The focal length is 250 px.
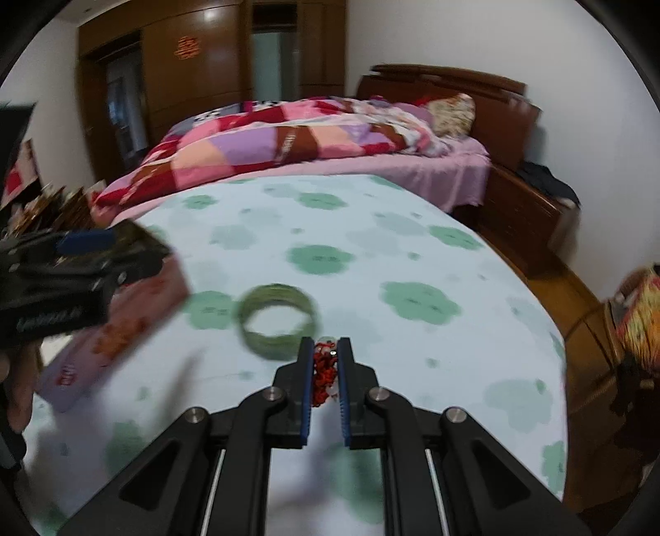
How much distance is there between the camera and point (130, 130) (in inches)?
112.20

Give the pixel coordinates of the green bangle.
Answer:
(278,322)

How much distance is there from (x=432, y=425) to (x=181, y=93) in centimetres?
345.1

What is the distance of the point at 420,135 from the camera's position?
1.022 m

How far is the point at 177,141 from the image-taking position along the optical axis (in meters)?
1.050

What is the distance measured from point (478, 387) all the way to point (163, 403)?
22.9 cm

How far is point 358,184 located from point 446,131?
131.4 centimetres

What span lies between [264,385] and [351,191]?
0.293 m

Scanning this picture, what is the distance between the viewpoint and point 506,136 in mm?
1011

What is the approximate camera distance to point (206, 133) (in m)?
0.890

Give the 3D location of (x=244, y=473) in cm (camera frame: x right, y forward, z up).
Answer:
(-1.9, 4.6, -4.7)

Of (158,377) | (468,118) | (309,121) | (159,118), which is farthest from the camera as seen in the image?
(159,118)

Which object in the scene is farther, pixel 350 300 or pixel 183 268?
pixel 183 268

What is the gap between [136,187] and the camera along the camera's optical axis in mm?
683

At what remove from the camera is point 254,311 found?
0.680ft

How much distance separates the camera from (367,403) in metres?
0.075

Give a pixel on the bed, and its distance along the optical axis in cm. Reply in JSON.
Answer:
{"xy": [288, 136], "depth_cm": 85.8}

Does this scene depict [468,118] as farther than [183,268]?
Yes

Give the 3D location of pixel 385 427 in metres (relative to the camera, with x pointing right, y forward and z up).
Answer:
(0.019, 0.066, -0.045)
